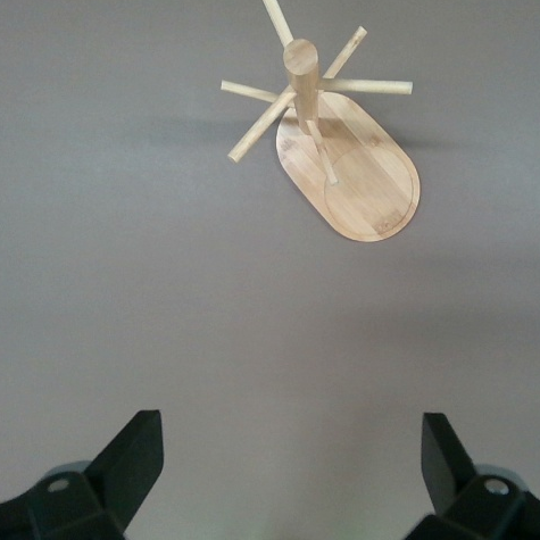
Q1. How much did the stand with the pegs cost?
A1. Can't tell from the photo.

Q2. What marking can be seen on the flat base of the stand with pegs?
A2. It has a curved line forming a circular outline on its surface.

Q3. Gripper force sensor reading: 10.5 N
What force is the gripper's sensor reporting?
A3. The gripper's force sensor is reporting 10.5 N.

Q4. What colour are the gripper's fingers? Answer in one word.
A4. Black

Q5. Are the gripper fingertips closer than 570 mm to the rack near <302, 61>?
A5. Yes.

